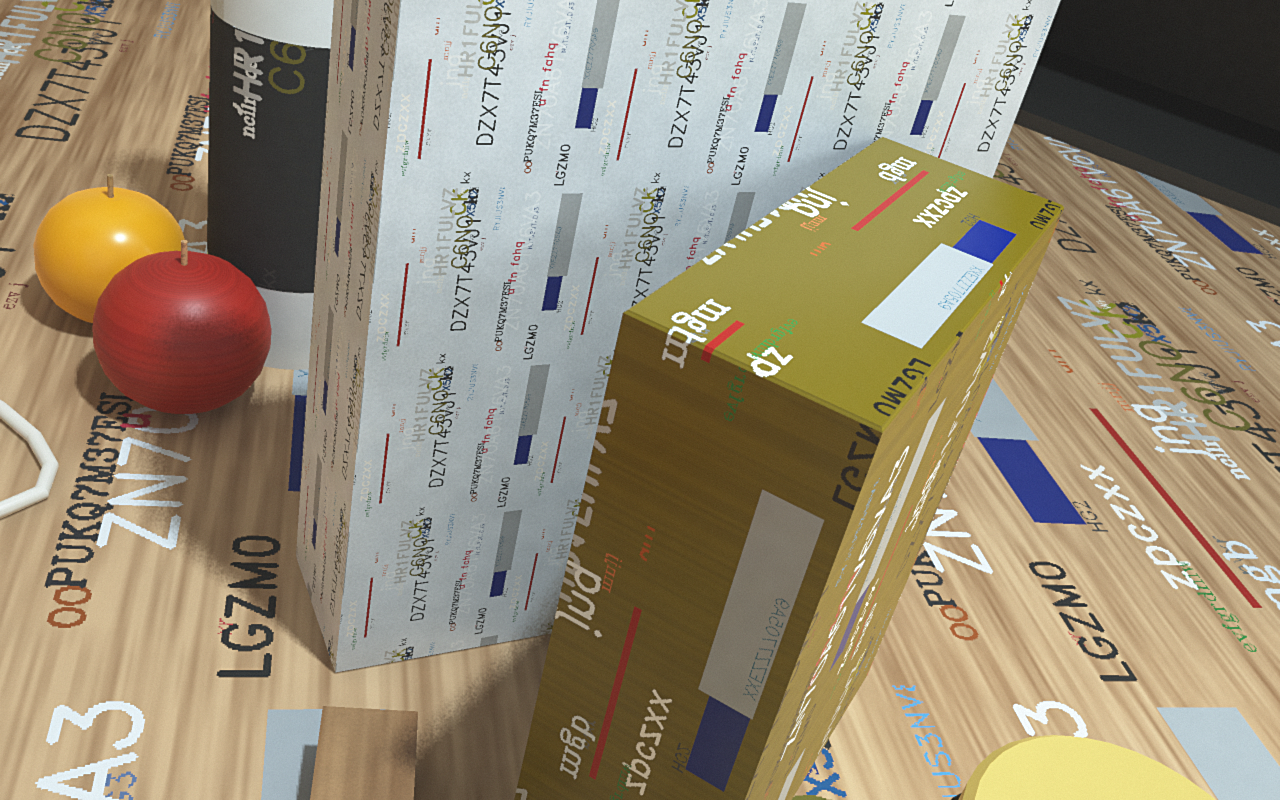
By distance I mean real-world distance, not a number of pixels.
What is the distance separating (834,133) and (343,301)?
15.6 centimetres

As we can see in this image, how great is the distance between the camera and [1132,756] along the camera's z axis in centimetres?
27.0

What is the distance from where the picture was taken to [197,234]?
0.648 meters

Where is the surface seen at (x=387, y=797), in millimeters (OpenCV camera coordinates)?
(-72, 114, 357)

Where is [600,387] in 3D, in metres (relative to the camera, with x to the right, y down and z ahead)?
(-0.013, -0.004, 0.397)

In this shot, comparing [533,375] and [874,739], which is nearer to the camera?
[533,375]

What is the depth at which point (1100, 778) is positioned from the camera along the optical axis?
0.262 metres

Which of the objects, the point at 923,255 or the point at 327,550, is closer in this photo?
the point at 923,255

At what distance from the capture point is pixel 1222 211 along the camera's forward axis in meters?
1.012

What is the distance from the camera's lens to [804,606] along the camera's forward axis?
26.8cm

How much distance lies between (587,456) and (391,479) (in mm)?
66

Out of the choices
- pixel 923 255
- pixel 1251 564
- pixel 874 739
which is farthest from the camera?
pixel 1251 564

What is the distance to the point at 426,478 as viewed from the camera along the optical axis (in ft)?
1.273

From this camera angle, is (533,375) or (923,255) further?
(533,375)

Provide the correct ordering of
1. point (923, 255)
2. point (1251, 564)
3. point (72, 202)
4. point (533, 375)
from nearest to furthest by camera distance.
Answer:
1. point (923, 255)
2. point (533, 375)
3. point (72, 202)
4. point (1251, 564)

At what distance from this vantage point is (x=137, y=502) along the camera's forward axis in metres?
0.471

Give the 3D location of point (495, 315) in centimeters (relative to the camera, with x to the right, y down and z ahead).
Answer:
(-4.2, -2.5, 36.3)

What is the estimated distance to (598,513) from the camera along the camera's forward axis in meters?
0.286

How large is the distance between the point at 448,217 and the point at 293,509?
0.193 m

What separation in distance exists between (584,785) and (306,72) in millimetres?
304

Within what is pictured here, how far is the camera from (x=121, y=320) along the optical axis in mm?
483

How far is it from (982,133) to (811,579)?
202 millimetres

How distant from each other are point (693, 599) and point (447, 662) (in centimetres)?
17.8
